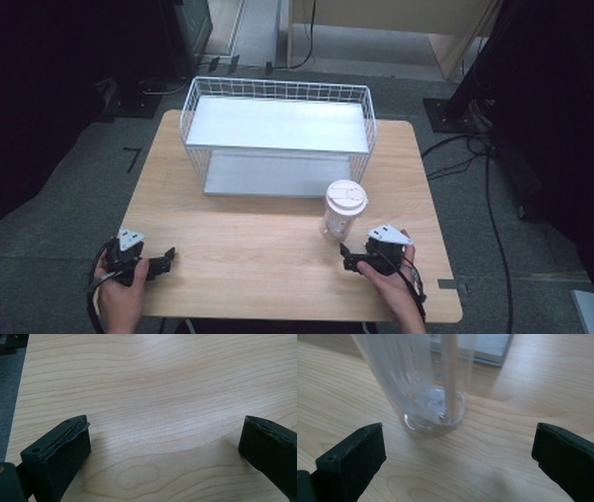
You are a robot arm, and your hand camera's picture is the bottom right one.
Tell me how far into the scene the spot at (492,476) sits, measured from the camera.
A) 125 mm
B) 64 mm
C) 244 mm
A
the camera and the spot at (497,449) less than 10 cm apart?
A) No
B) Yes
A
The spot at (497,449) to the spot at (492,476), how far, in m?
0.024 m
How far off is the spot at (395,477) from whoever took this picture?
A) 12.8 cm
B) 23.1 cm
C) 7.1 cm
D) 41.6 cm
A
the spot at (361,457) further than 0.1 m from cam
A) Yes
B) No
B
